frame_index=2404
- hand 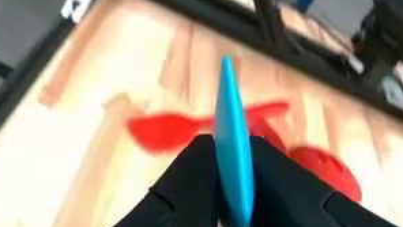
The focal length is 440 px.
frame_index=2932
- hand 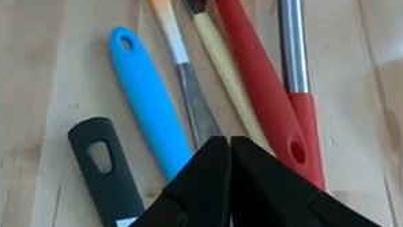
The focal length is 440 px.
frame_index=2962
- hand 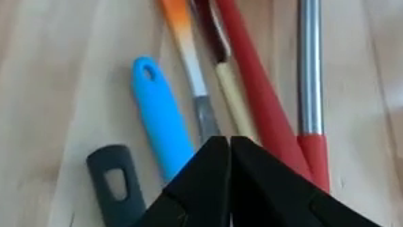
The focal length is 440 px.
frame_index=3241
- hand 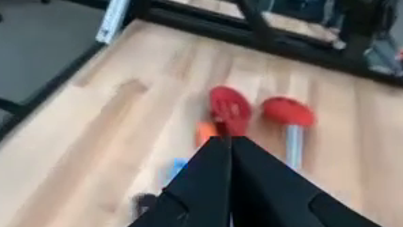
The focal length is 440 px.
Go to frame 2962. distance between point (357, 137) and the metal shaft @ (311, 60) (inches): 3
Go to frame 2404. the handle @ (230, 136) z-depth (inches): 3
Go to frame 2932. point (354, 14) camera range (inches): 14
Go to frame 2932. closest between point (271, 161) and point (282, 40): point (271, 161)
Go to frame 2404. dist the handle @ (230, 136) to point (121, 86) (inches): 14
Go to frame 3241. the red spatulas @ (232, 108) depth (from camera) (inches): 21
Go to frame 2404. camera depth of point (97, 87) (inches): 16
